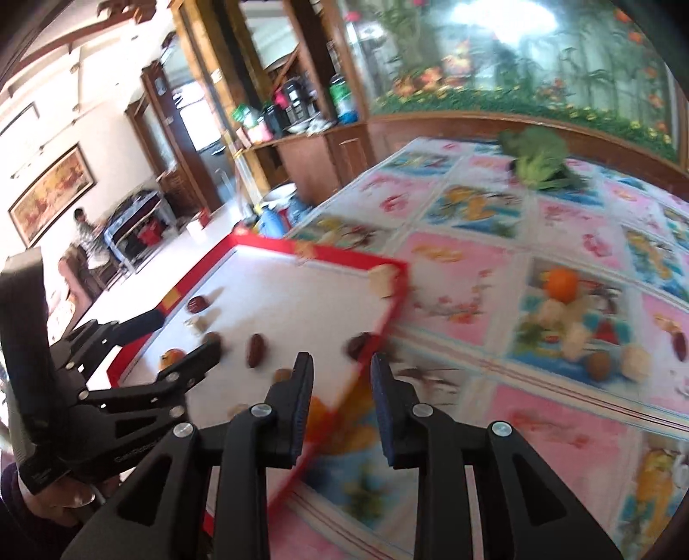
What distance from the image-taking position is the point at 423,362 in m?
0.185

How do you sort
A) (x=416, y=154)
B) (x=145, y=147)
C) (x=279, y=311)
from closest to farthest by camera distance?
1. (x=279, y=311)
2. (x=416, y=154)
3. (x=145, y=147)

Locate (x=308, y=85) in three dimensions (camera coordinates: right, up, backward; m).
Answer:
(-0.220, 1.369, -1.363)

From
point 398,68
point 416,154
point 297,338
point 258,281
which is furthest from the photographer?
point 398,68

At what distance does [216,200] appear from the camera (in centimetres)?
325.0

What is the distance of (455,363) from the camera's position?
177 millimetres

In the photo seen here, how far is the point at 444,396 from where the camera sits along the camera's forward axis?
0.162 m

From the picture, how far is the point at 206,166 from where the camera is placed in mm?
3004

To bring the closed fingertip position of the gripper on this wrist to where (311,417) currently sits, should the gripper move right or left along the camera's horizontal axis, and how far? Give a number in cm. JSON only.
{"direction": "left", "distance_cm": 1.9}

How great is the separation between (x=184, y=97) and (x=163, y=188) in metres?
1.760

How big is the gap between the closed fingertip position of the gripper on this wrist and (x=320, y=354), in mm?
83

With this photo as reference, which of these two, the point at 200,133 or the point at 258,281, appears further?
the point at 200,133

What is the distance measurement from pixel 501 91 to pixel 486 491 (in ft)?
4.543

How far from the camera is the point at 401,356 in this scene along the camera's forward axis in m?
0.196

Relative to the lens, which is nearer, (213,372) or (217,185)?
(213,372)

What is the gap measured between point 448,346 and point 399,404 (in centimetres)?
12.3

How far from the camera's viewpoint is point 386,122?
1.174m

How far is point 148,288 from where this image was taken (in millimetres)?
2208

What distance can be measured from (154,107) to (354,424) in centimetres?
402.5

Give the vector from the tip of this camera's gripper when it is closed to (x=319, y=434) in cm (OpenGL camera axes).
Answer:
(-1.5, -5.0, -1.4)

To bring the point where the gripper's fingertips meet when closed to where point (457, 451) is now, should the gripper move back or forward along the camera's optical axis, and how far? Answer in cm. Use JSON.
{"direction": "back", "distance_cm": 7.1}

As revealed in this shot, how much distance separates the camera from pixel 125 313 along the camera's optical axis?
203.0cm

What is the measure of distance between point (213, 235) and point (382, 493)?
291.9 cm

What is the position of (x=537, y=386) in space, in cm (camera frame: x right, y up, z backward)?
(13.7, -6.7, -14.0)

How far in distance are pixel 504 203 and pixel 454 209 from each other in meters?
0.078

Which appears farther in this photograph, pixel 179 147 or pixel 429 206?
pixel 179 147

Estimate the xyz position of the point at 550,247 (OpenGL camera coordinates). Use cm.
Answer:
(23.1, 4.9, -22.3)
